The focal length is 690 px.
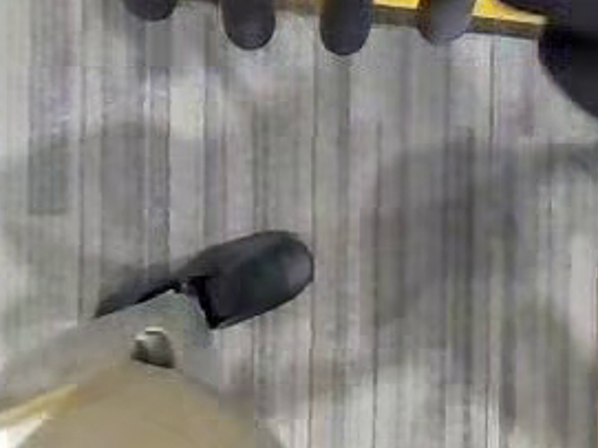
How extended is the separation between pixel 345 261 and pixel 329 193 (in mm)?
64

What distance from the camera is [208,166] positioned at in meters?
0.605

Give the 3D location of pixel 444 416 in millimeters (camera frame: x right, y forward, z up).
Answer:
(137, 651, -181)

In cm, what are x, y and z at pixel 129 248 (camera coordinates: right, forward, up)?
(-14.7, 59.6, -2.1)

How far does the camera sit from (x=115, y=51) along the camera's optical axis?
0.591 metres

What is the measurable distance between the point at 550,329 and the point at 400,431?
176 millimetres

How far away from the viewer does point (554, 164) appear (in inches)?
26.04

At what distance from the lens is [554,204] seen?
66.3cm

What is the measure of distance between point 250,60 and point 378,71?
0.118m

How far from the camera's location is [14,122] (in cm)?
57.9

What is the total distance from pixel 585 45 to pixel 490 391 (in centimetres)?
62.9

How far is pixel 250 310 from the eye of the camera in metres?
0.595

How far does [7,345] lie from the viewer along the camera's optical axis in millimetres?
584

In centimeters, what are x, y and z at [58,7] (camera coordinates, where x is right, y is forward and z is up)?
(-20.4, 58.2, 18.4)

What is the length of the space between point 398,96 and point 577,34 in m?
0.569

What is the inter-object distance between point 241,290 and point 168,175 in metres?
0.119

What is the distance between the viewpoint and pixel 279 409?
622 millimetres

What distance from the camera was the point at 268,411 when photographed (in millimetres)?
621
